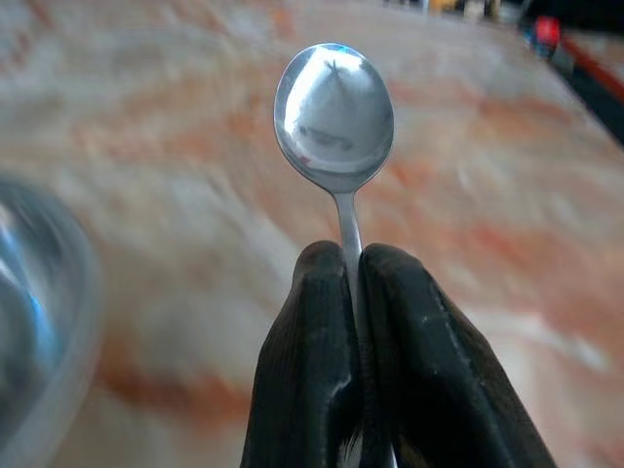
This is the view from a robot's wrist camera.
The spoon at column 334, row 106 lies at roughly 5 inches from the camera.
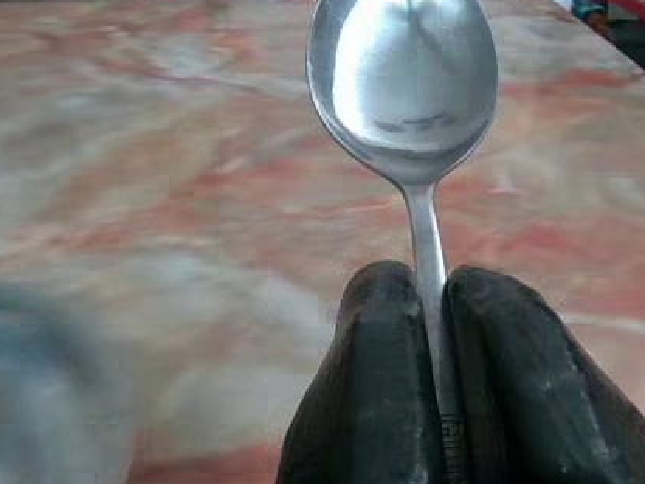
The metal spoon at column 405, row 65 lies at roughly 5 inches from the camera.
